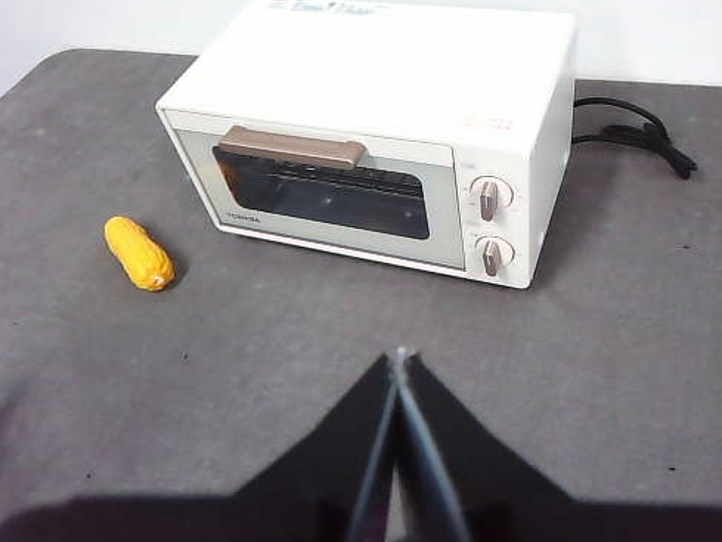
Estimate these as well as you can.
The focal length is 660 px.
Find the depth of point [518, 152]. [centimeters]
51.2
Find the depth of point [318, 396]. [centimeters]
63.5
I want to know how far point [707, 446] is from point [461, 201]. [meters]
0.288
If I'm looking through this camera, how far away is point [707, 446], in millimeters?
542
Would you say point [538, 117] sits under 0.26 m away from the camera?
No.
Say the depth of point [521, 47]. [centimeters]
59.6
